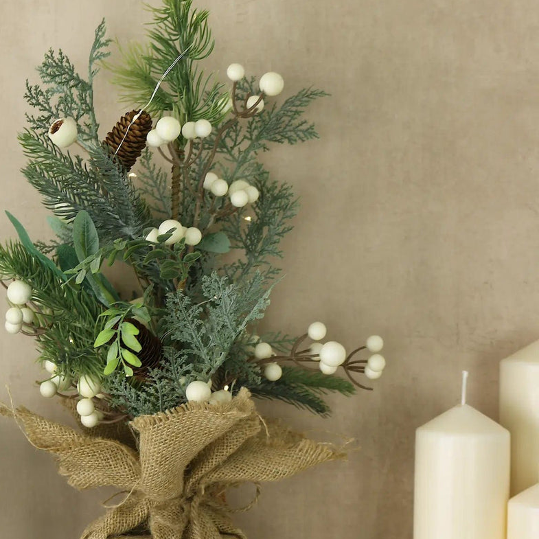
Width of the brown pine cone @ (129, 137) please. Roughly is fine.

around 1 inch

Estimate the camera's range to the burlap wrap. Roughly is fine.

around 33 inches

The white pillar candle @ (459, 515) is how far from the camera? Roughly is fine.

around 33 inches

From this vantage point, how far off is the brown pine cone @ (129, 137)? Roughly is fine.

around 33 inches

